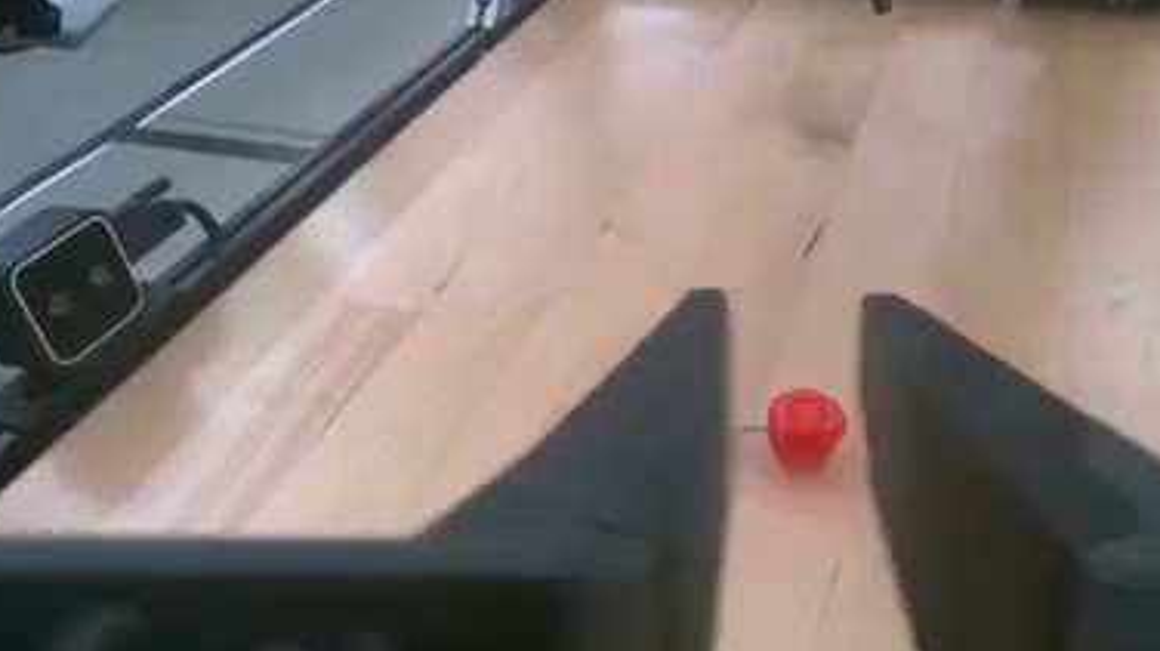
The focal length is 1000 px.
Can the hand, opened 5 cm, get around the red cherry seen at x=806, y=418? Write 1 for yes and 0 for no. 1
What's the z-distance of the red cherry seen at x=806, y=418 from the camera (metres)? 0.308 m or so.
